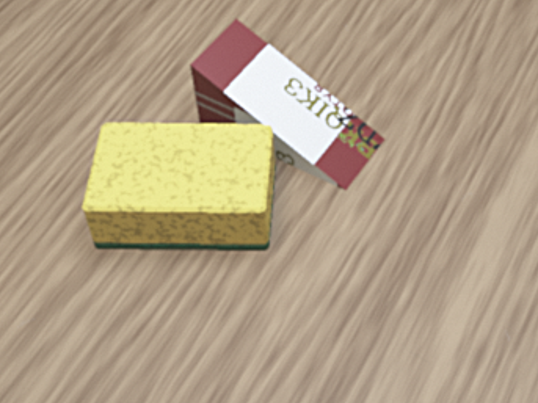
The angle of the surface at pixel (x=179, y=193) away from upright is 90°.
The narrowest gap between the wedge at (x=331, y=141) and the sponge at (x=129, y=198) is 6 mm.
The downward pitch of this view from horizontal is 52°.
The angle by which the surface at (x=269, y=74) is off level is 26°.
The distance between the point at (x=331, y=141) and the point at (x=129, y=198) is 137 mm.
